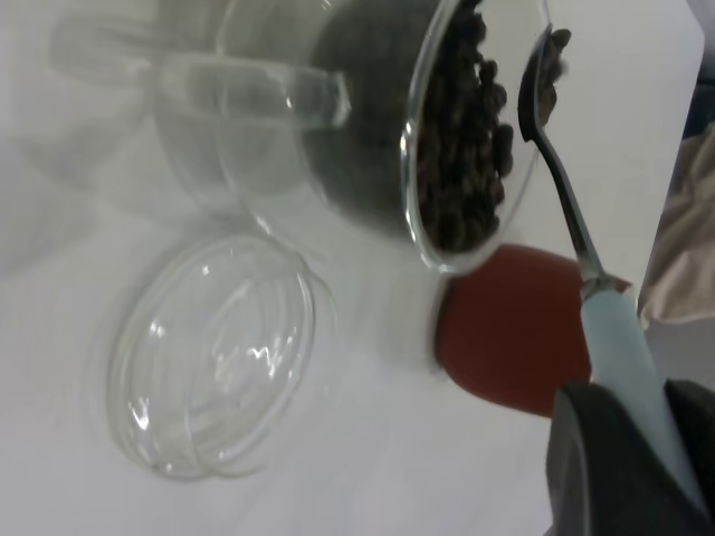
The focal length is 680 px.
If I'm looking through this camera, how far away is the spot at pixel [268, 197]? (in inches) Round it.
Approximately 10 in

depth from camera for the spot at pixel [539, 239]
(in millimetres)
Approximately 497 mm

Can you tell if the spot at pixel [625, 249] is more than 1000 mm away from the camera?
No

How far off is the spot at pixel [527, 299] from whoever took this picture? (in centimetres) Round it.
Approximately 36 cm

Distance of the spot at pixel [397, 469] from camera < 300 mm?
No

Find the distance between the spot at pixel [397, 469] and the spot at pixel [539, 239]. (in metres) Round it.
Approximately 0.20 m

